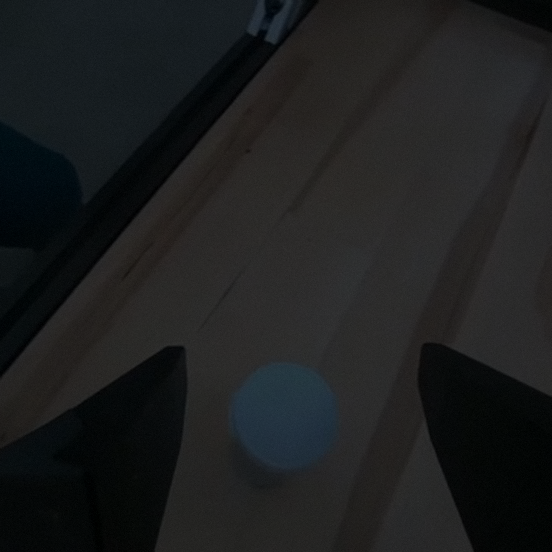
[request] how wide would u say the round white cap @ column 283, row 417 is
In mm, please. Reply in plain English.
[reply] Looks like 25 mm.
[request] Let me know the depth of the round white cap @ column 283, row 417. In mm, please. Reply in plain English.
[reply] That's 119 mm.
